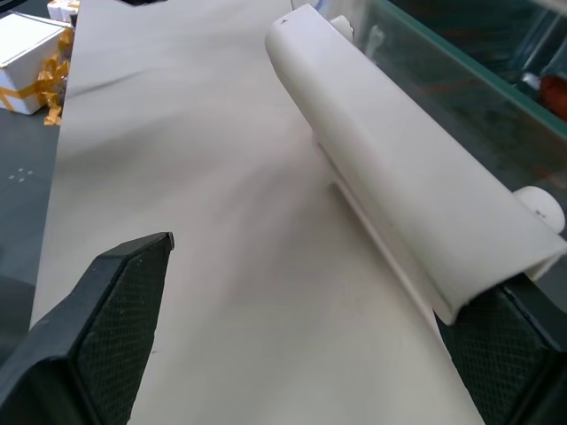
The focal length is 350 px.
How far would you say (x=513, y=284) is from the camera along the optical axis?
0.218 ft

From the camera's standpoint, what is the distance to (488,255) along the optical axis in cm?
6.9

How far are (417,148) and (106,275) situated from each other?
74 mm

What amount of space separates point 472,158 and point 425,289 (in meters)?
0.033

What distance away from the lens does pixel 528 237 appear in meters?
0.068

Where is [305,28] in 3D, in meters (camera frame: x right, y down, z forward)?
(0.010, -0.068, 0.128)

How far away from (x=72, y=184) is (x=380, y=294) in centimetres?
24.0

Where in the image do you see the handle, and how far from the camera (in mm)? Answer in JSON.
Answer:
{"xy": [399, 177], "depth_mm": 80}

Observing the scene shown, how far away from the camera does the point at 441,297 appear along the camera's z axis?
7.8 centimetres

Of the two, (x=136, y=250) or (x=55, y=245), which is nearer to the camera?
(x=136, y=250)

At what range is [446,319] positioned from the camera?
0.264ft

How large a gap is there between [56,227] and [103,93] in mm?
171

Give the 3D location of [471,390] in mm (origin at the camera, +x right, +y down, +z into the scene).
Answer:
(41, 38, 74)

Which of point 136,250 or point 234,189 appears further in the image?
point 234,189

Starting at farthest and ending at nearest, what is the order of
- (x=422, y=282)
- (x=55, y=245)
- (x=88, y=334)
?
(x=55, y=245)
(x=422, y=282)
(x=88, y=334)

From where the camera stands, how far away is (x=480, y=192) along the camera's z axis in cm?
7.3

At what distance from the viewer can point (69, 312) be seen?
6.1 centimetres

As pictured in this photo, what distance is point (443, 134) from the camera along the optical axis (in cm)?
8.6
